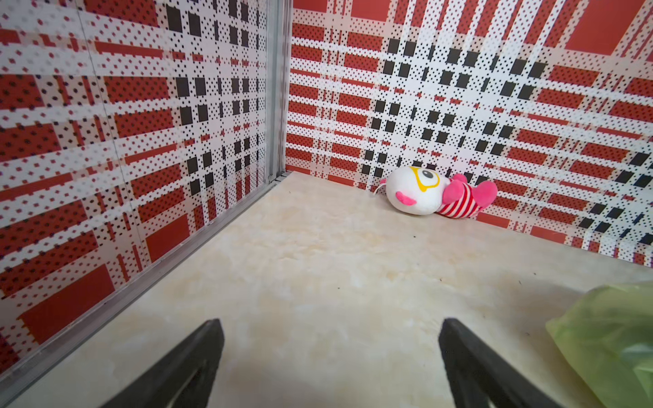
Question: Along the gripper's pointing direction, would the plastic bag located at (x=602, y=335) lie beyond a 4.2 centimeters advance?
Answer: yes

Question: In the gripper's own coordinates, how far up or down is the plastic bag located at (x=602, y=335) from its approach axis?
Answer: 97 millimeters down

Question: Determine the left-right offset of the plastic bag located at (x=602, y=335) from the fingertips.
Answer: 235 millimeters to the right

